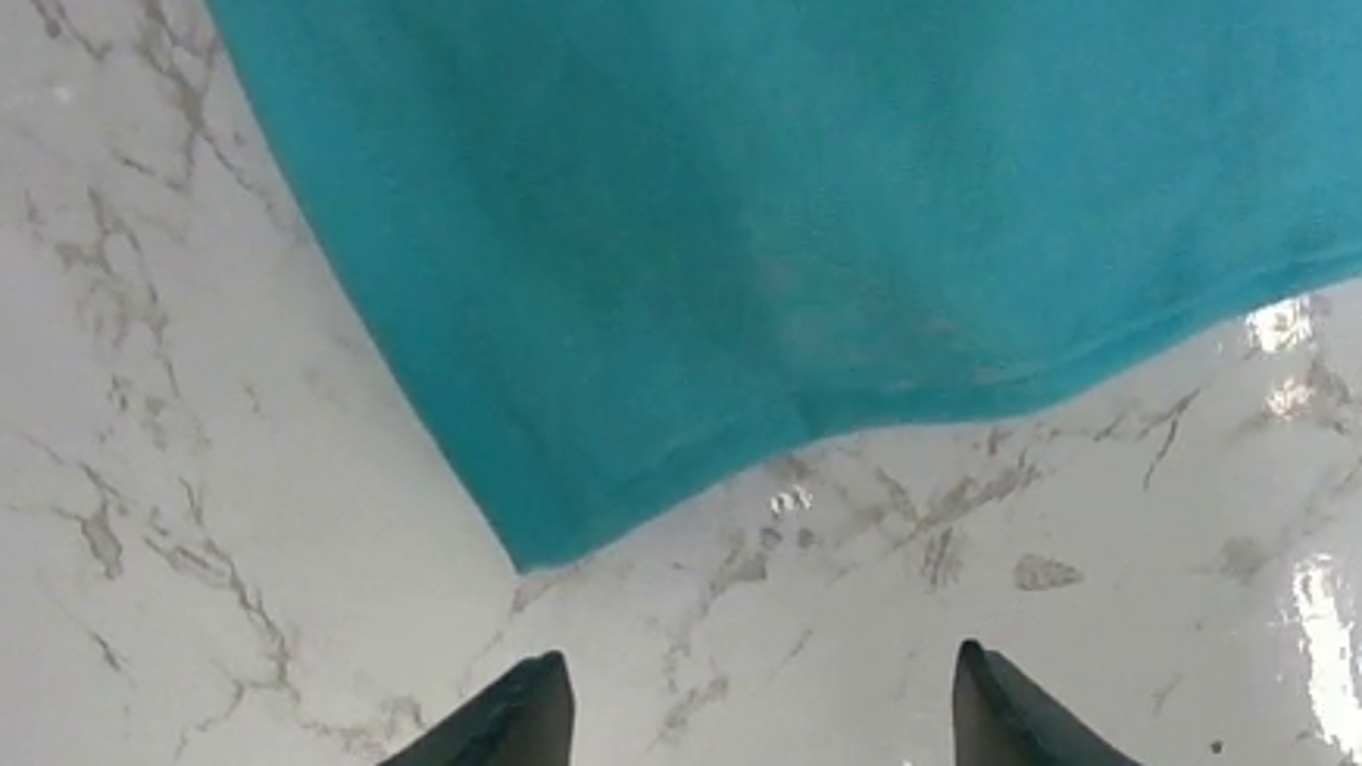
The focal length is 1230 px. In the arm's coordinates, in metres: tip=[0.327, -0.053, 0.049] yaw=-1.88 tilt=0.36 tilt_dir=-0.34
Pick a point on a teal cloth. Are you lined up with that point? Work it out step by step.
Teal cloth: pixel (726, 123)
Going straight down, the gripper lands at: (753, 516)
Error right in the picture: about -0.003 m
Error up in the picture: about 0.059 m
Picture right, in the arm's axes = (cos(yaw), sin(yaw)) = (cos(-1.88), sin(-1.88)) = (-0.304, -0.953)
Picture up, in the arm's axes = (-sin(yaw), cos(yaw)) = (0.953, -0.304)
Move = error right * picture right + error up * picture up = -0.003 * (-0.304, -0.953) + 0.059 * (0.953, -0.304) = (0.057, -0.015) m
New position = tip + move = (0.327, -0.053) + (0.057, -0.015) = (0.384, -0.068) m
Distance to move = sqrt(0.057^2 + (-0.015)^2) = 0.059 m
Lined up (within 0.02 m)? 0.059 >= 0.02, so no
